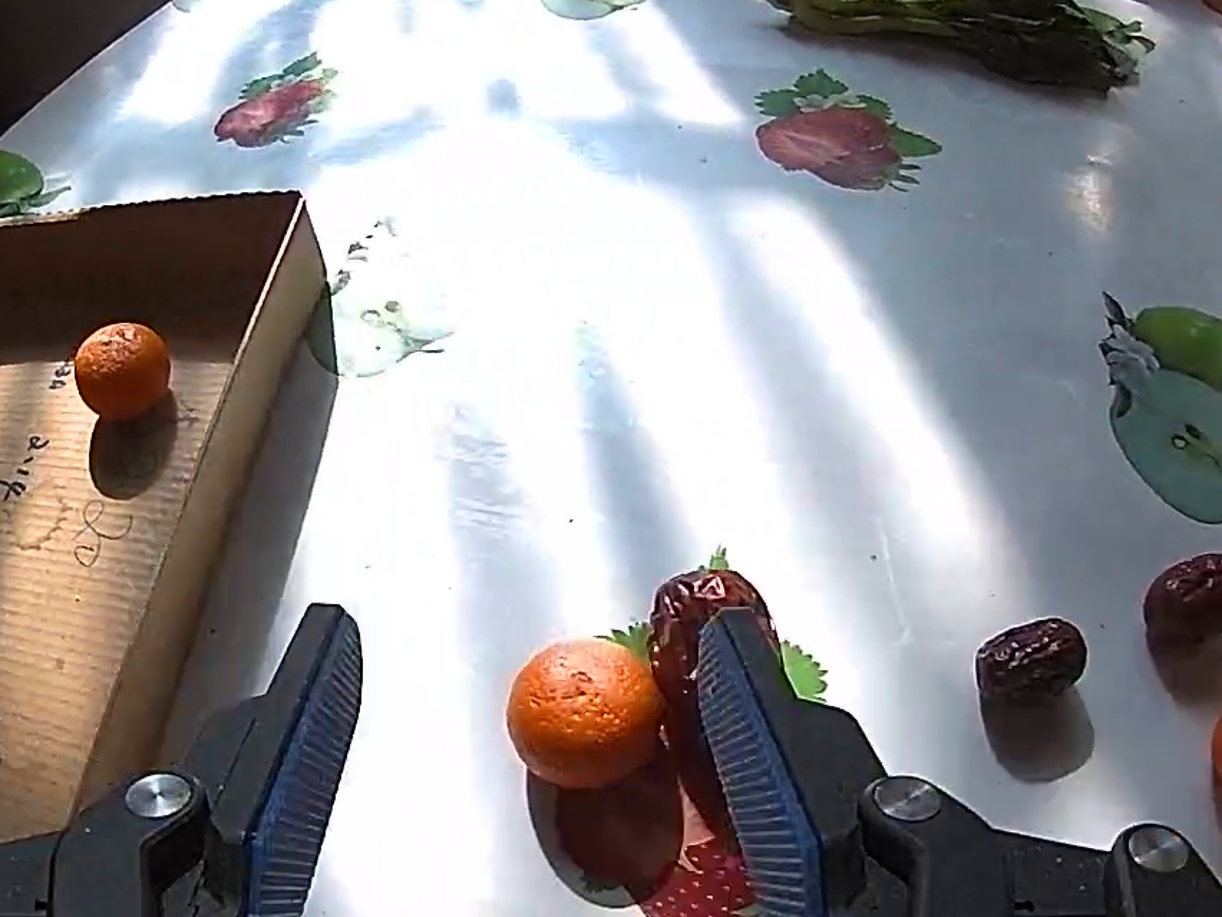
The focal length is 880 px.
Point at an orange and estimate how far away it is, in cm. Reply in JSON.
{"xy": [581, 712], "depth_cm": 17.0}
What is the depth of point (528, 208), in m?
0.321
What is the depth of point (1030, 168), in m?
0.298
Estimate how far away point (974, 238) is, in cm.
27.6
